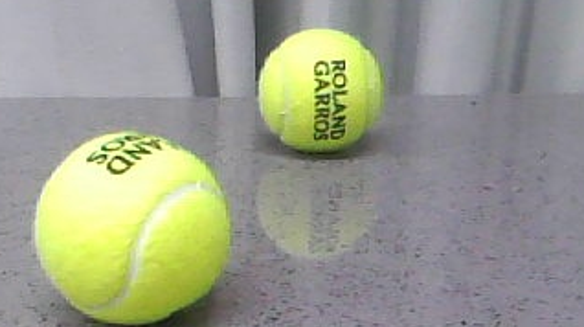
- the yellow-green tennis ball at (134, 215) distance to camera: 29 cm
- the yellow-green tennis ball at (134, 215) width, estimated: 7 cm
